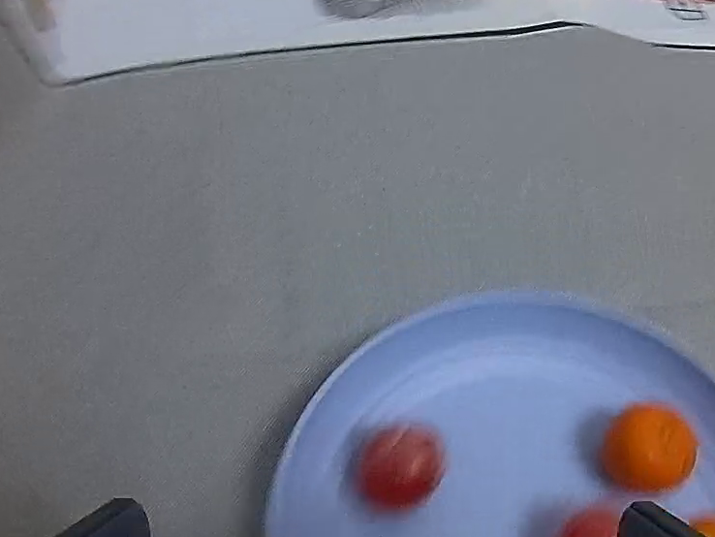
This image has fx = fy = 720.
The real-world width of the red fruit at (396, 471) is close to 3 centimeters.
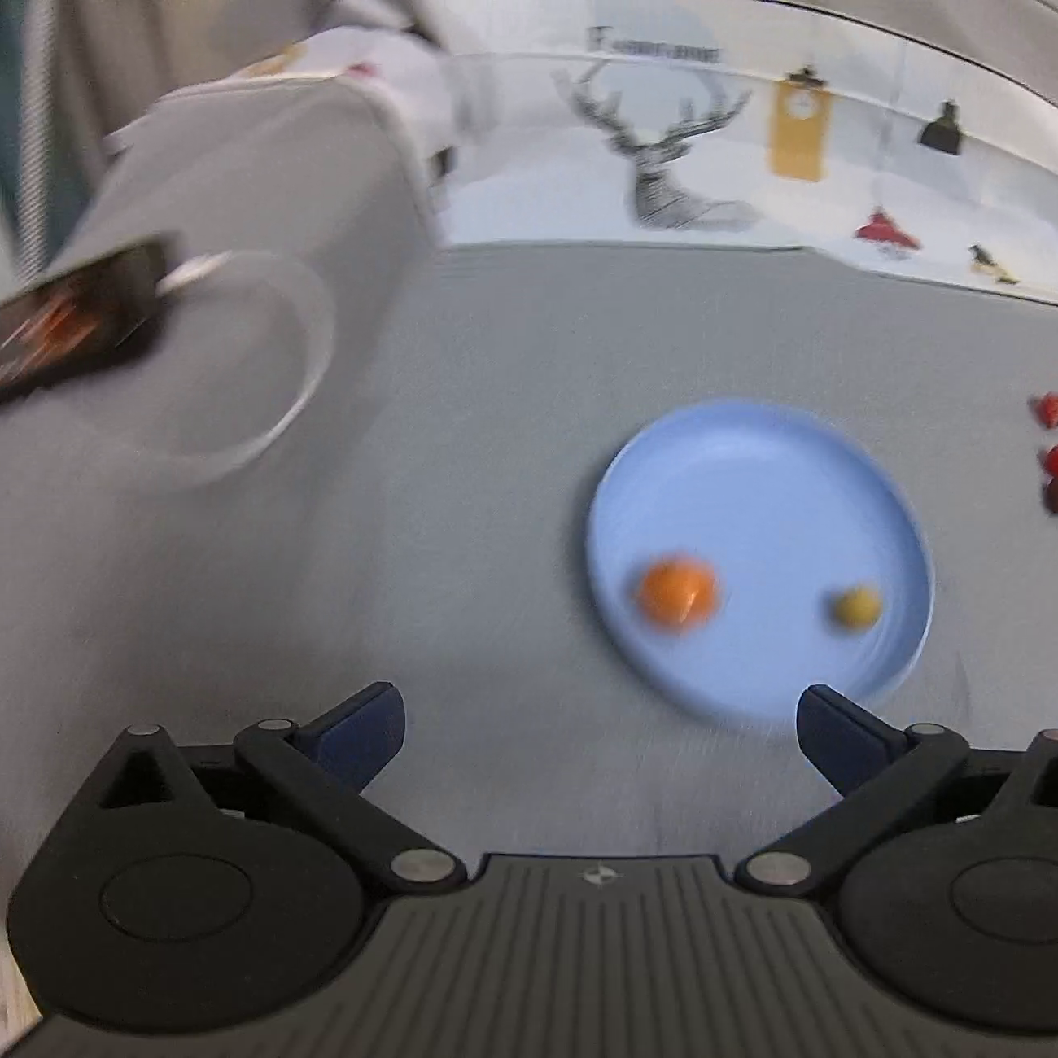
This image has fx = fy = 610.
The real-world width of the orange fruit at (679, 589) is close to 4 centimeters.
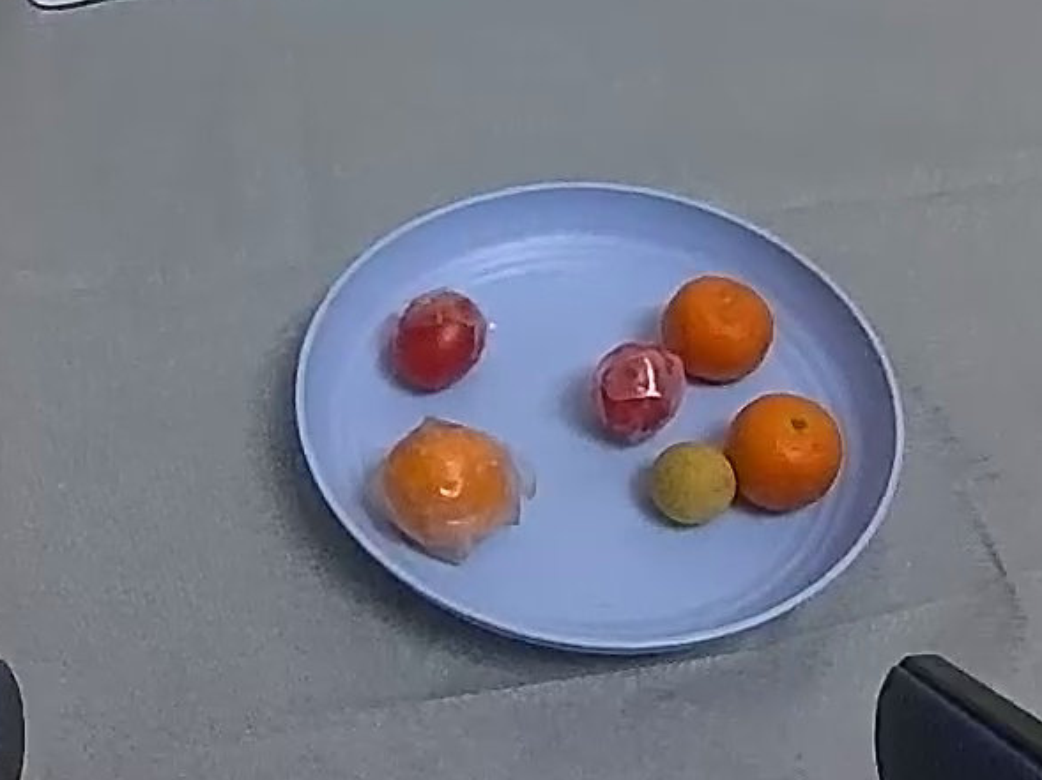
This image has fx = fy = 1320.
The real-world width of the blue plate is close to 20 centimeters.
